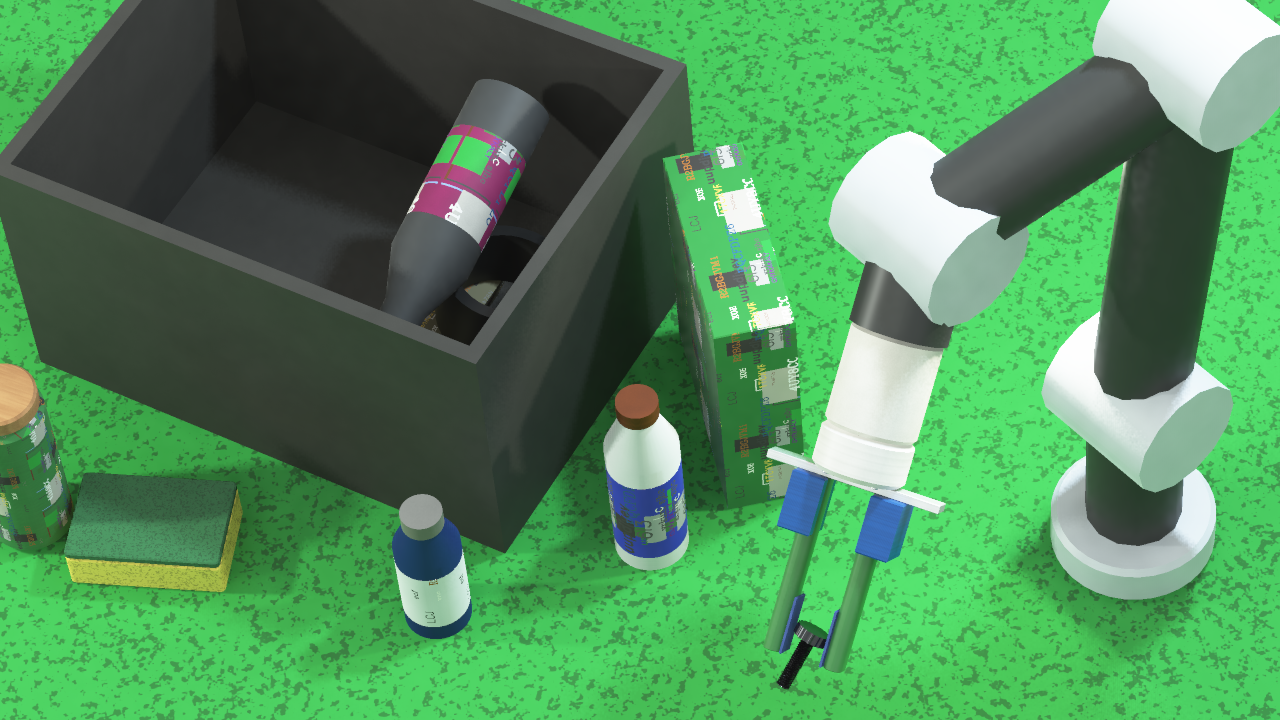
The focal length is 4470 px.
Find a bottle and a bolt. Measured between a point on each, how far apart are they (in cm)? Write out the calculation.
Bottle: at (431, 569), depth ~ 308.4 cm
Bolt: at (802, 651), depth ~ 293.5 cm
Difference across the image ~ 25.5 cm
Depth difference = 308.4 - 293.5 = 14.9 cm
Distance = sqrt(difference across the image**2 + depth difference**2) = sqrt(25.5**2 + 14.9**2) = 29.5 cm
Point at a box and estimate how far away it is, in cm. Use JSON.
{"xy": [734, 321], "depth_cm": 305.4}
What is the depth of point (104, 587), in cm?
319.7
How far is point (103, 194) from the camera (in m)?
3.299
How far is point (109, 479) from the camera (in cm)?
321.0
